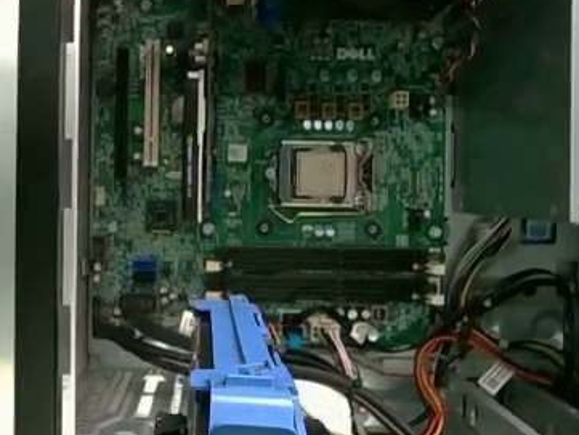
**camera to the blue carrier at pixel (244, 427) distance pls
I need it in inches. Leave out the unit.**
4.9

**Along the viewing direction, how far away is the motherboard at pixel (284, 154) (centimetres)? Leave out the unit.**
43.6

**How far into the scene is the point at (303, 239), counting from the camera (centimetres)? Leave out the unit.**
44.3

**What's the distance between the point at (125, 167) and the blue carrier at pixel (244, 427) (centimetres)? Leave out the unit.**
32.3

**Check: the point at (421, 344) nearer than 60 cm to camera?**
yes

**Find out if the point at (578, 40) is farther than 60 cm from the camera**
no

